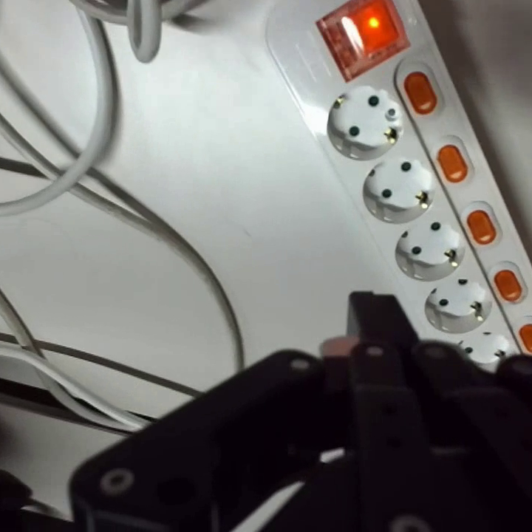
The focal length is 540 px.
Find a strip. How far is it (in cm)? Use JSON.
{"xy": [299, 52], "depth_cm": 27.0}
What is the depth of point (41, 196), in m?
0.335
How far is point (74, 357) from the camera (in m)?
0.436
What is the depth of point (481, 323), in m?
0.336
